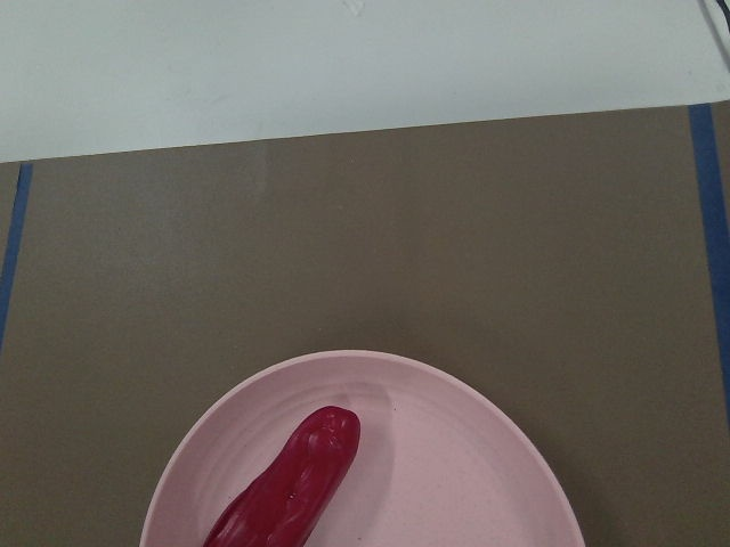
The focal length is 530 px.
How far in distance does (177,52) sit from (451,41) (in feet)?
0.790

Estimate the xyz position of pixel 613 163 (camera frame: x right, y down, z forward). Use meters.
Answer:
(0.126, -0.057, 0.268)

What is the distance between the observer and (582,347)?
25.2cm

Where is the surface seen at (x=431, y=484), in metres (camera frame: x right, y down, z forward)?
(0.031, 0.098, 0.248)

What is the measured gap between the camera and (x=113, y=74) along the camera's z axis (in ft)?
1.571

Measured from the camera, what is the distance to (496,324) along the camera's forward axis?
264mm

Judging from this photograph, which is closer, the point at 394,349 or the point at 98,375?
the point at 394,349

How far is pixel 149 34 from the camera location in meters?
0.481

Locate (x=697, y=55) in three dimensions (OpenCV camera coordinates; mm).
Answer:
(229, -152, 362)

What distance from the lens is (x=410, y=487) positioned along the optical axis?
0.250 metres

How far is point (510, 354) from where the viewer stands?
25.9 cm

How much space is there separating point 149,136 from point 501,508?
396mm

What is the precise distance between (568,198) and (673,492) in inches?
5.64

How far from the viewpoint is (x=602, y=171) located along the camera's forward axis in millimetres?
268

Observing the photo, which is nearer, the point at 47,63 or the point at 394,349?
the point at 394,349

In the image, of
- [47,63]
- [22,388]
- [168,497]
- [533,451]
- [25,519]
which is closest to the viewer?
[533,451]

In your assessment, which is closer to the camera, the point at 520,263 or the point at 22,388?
the point at 520,263

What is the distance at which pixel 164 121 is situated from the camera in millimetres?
454

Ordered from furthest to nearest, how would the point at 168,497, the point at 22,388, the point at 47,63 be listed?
the point at 47,63 > the point at 22,388 > the point at 168,497

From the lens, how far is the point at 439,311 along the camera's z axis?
0.890 feet

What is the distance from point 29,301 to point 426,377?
10.11 inches

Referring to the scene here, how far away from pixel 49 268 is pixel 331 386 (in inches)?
8.08

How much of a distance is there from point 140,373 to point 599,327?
247mm
